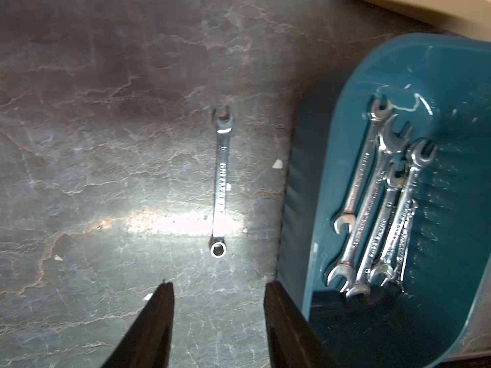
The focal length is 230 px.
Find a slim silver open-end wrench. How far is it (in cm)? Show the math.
Pixel: (222, 118)
Edges: (220, 257), (223, 111)
Size in the image = sqrt((223 - 220)**2 + (257 - 111)**2) = 146 px
Actual size ~ 12.0 cm
Depth = focal length * actual size / size in the image = 230 * 12.0 / 146 = 18.9 cm
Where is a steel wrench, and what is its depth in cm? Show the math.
Pixel: (395, 181)
Edges: (357, 293), (398, 175)
Size in the image = sqrt((398 - 357)**2 + (293 - 175)**2) = 125 px
Actual size ~ 12.4 cm
Depth = focal length * actual size / size in the image = 230 * 12.4 / 125 = 22.8 cm
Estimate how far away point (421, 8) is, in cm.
17.2
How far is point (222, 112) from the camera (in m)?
0.179
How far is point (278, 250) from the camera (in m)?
0.220
